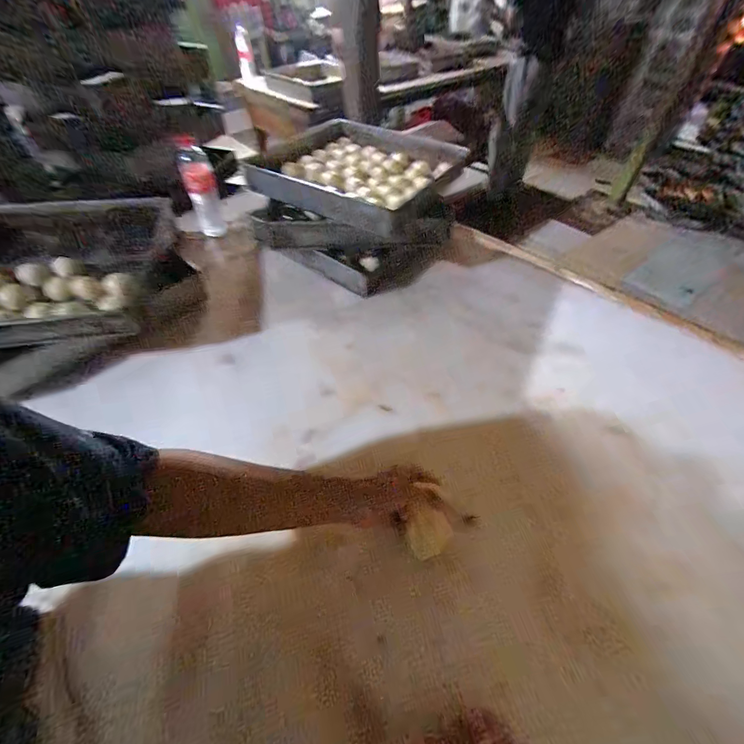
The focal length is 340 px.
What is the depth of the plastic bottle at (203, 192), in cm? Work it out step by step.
Endpoints: (184, 135), (216, 237)
Actual size ~ 28.1 cm
Size in the image = sqrt((216 - 184)**2 + (237 - 135)**2) = 107 px
Distance = focal length * actual size / size in the image = 340 * 28.1 / 107 = 89.3 cm
